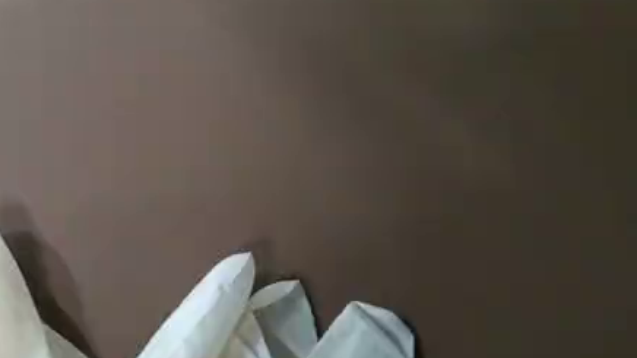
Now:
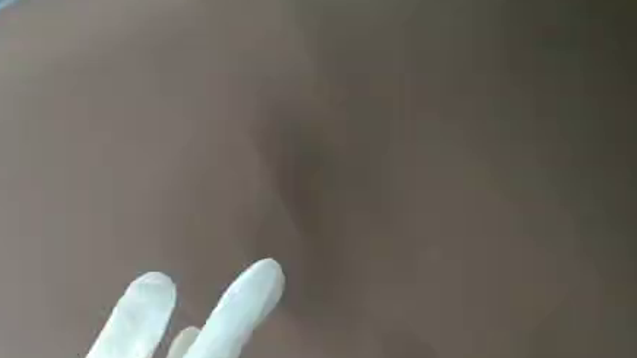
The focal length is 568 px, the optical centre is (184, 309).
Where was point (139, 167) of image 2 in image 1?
out of view
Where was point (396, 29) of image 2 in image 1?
[180, 87]
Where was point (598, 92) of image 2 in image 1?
[585, 138]
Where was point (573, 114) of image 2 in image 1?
[552, 181]
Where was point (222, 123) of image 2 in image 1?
out of view
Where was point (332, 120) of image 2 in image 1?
[70, 257]
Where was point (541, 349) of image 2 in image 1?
out of view
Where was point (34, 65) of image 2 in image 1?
out of view
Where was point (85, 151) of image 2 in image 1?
out of view
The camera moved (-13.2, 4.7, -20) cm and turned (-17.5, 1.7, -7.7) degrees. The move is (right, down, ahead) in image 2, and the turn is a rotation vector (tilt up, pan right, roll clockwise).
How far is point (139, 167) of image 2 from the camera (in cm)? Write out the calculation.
Same point in image 1: out of view, so can't triangulate
Depth ~ 36.1 cm
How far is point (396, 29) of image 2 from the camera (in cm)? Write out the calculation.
Same point in image 1: (180, 87)
Lens distortion: small
Corrected for the turn = (180, 87) rotated by (17.5, -1.7, 7.7) degrees = (209, -147)
Parallax in x = 209 - 396 = -187 px
Pixels from centre = 209 - 184 = 25 px
Depth = (focal length * move right - pixels from centre * move ahead) / parallax = (568 * (-13.2) - 25 * (-20)) / (-187) = (-7497.6 - (-500)) / (-187) = -6997.6 / (-187) = 37.4 cm
